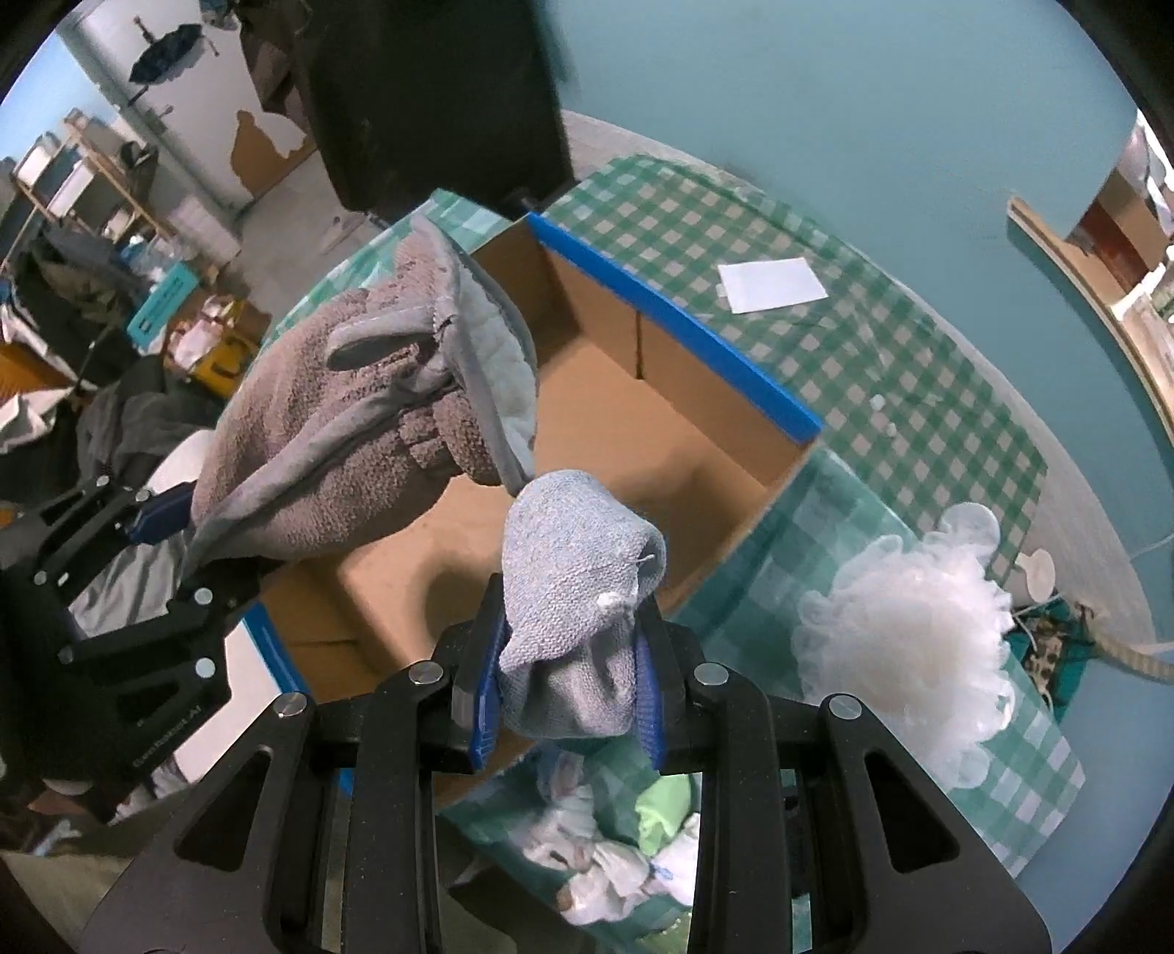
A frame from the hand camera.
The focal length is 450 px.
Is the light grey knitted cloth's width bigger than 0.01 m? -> Yes.
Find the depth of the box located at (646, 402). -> 0.324 m.
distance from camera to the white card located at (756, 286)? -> 0.720 m.
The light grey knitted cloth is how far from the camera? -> 0.100 m.
